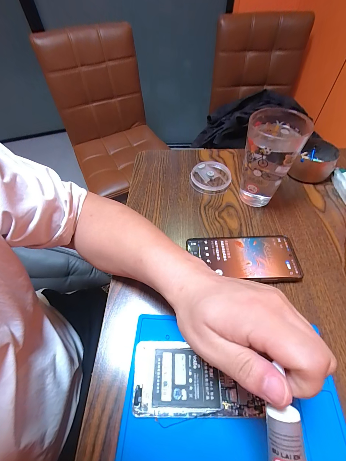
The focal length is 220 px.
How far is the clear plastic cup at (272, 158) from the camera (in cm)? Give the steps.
Opposite edges: (298, 112), (243, 202)
Physical span ≈ 17.8 cm
Span in pixels = √((298 - 243)² + (202 - 112)²) = 105 px
Depth = focal length · physical span / span in pixels = 220 · 17.8 / 105 = 37.3 cm
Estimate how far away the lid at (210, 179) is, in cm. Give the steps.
Opposite edges: (189, 177), (231, 177)
Physical span ≈ 8.5 cm
Span in pixels = 231 - 189 = 42 px
Depth = focal length · physical span / span in pixels = 220 · 8.5 / 42 = 44.5 cm
